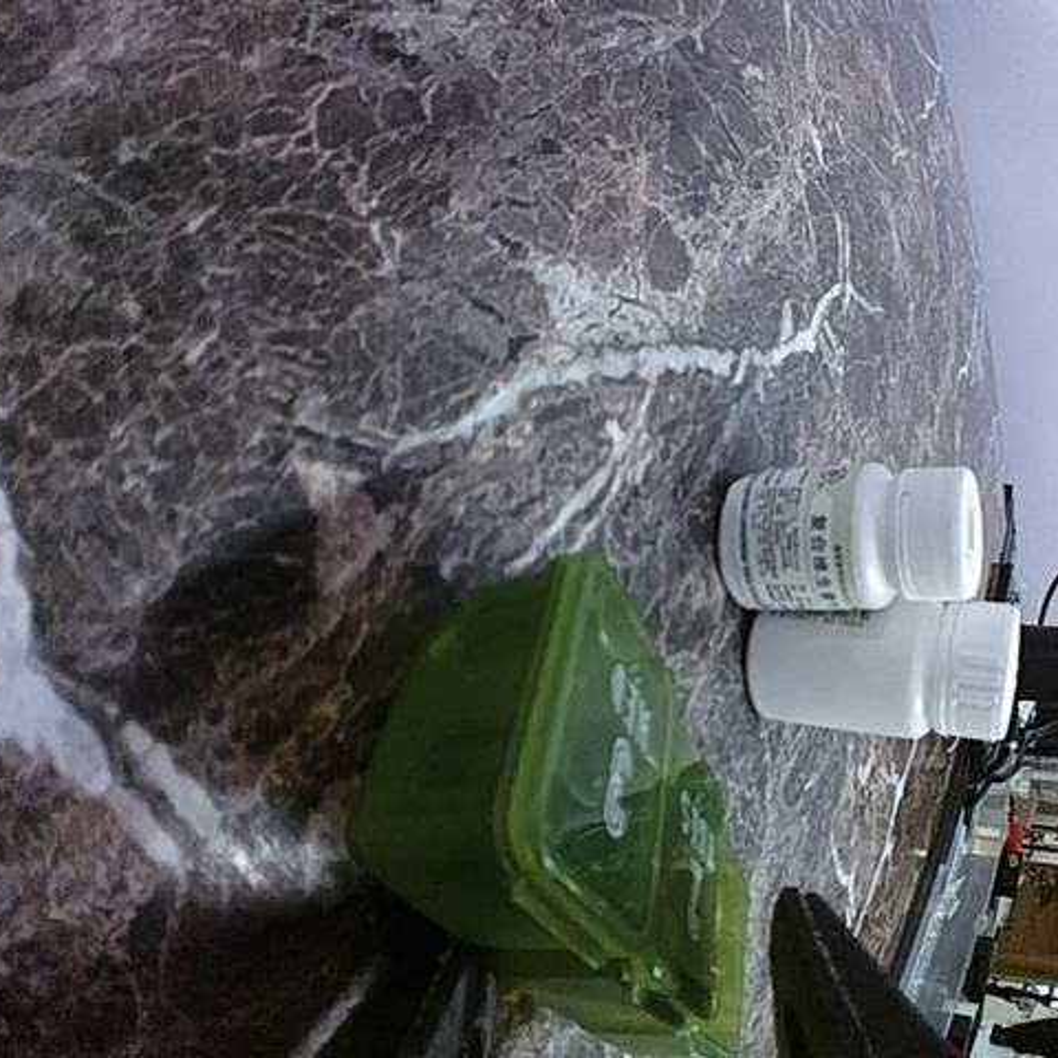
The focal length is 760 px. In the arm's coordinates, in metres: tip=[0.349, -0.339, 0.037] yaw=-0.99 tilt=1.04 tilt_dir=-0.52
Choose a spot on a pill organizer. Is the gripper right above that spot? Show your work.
Pill organizer: pixel (549, 803)
Going straight down, the gripper lands at: (636, 932)
Offset right in the image ≈ -0.030 m
Offset up in the image ≈ 0.031 m
Image right, in the arm's axes = (cos(yaw), sin(yaw)) = (cos(-0.99), sin(-0.99)) = (0.549, -0.836)
Image up, in the arm's axes = (-sin(yaw), cos(yaw)) = (0.836, 0.549)
Move = offset right * image right + offset up * image up = -0.030 * (0.549, -0.836) + 0.031 * (0.836, 0.549) = (0.009, 0.042) m
Goal = tip + move = (0.349, -0.339) + (0.009, 0.042) = (0.358, -0.297) m
Distance to move = sqrt(0.009^2 + 0.042^2) = 0.043 m
Lined up (within 0.02 m)? 0.043 >= 0.02, so no
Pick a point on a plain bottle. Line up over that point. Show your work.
Plain bottle: pixel (869, 671)
Going straight down, the gripper lands at: (636, 932)
Offset right in the image ≈ 0.076 m
Offset up in the image ≈ 0.023 m
Image right, in the arm's axes = (cos(yaw), sin(yaw)) = (cos(-0.99), sin(-0.99)) = (0.549, -0.836)
Image up, in the arm's axes = (-sin(yaw), cos(yaw)) = (0.836, 0.549)
Move = offset right * image right + offset up * image up = 0.076 * (0.549, -0.836) + 0.023 * (0.836, 0.549) = (0.061, -0.051) m
Goal = tip + move = (0.349, -0.339) + (0.061, -0.051) = (0.410, -0.390) m
Distance to move = sqrt(0.061^2 + (-0.051)^2) = 0.080 m
Lined up before moving (within 0.02 m)? 0.080 >= 0.02, so no
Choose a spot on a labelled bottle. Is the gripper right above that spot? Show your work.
Labelled bottle: pixel (814, 536)
Going straight down, the gripper lands at: (636, 932)
Offset right in the image ≈ 0.059 m
Offset up in the image ≈ 0.052 m
Image right, in the arm's axes = (cos(yaw), sin(yaw)) = (cos(-0.99), sin(-0.99)) = (0.549, -0.836)
Image up, in the arm's axes = (-sin(yaw), cos(yaw)) = (0.836, 0.549)
Move = offset right * image right + offset up * image up = 0.059 * (0.549, -0.836) + 0.052 * (0.836, 0.549) = (0.076, -0.021) m
Goal = tip + move = (0.349, -0.339) + (0.076, -0.021) = (0.425, -0.360) m
Distance to move = sqrt(0.076^2 + (-0.021)^2) = 0.079 m
Lined up (within 0.02 m)? 0.079 >= 0.02, so no
